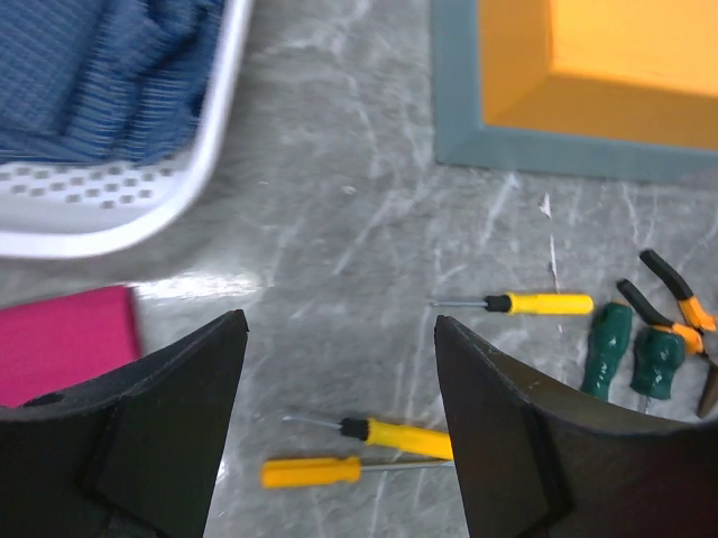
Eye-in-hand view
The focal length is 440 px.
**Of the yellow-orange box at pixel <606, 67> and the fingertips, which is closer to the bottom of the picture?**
The fingertips

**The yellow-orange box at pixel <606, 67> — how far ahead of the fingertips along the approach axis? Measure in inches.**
Around 5.7 inches

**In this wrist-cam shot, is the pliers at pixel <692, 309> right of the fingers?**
Yes

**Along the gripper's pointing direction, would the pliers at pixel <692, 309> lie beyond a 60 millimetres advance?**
Yes

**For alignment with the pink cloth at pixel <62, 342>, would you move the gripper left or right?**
Left

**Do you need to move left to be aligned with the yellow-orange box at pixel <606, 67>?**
No

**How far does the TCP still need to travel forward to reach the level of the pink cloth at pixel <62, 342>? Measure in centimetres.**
Around 5.1 centimetres

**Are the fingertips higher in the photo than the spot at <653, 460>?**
Yes

